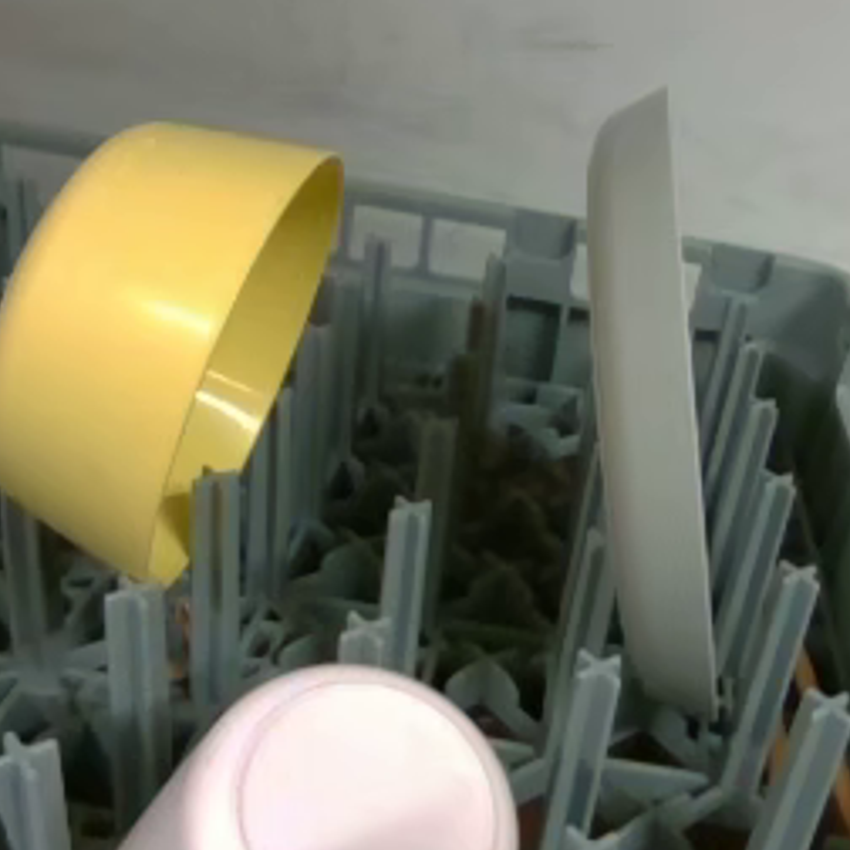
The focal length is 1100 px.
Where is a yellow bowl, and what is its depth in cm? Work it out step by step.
Location: (173, 261)
Edges: (57, 527), (234, 137)
Size in pixels = sqrt((234 - 57)**2 + (527 - 137)**2) = 428 px
Actual size ~ 9.6 cm
Depth = focal length * actual size / size in pixels = 1100 * 9.6 / 428 = 24.7 cm
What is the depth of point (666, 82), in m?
0.556
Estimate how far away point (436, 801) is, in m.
0.186
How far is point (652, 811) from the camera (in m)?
0.311
